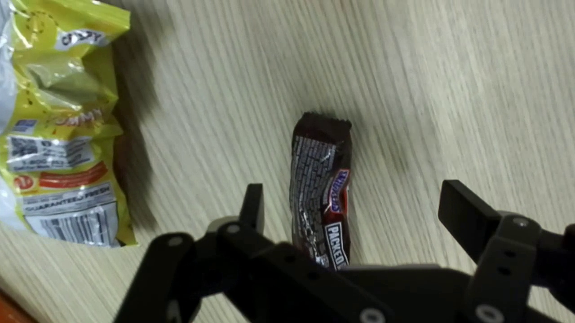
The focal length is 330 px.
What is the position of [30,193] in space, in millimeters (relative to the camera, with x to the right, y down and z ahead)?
(-131, 18, 166)

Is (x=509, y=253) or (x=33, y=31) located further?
(x=33, y=31)

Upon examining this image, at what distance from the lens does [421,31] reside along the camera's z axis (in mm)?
168

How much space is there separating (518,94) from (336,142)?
101 mm

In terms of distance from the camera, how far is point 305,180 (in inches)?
6.82

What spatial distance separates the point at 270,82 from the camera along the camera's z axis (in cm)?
18.4

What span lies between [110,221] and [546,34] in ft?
0.835

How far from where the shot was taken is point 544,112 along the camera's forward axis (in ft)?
0.575

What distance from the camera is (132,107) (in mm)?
197

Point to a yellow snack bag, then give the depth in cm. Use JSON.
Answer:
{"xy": [63, 107], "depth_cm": 16.1}

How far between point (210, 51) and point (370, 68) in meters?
0.089

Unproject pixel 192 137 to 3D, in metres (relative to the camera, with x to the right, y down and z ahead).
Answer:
(-0.059, -0.012, 0.199)

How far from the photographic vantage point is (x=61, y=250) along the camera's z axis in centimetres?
23.8

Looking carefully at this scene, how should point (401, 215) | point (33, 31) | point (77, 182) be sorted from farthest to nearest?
point (401, 215) > point (77, 182) > point (33, 31)

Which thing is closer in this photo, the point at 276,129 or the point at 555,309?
the point at 276,129

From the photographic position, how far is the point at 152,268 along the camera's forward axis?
3.65 inches

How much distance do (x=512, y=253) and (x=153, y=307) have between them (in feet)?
0.312

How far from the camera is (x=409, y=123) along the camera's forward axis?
0.604 feet
